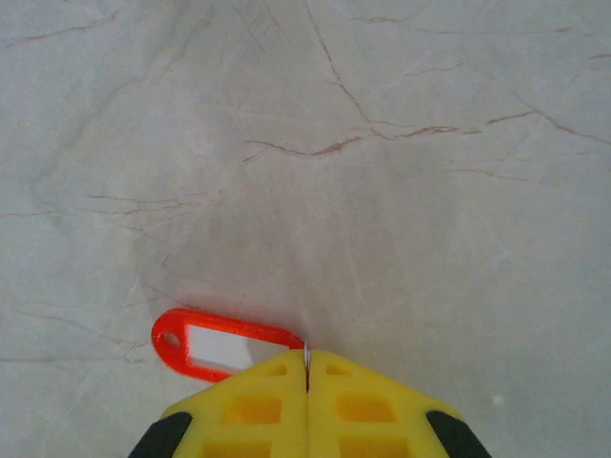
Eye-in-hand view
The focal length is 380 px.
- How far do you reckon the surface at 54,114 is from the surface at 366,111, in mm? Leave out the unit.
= 92
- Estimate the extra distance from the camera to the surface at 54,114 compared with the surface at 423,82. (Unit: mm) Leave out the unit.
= 24
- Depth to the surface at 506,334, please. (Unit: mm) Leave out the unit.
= 90
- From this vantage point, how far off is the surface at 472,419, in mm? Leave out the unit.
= 94
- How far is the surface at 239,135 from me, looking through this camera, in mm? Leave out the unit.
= 99
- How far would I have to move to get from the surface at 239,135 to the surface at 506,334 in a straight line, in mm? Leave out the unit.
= 83
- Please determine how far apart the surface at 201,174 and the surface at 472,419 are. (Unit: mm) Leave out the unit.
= 95
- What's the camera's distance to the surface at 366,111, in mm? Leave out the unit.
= 91
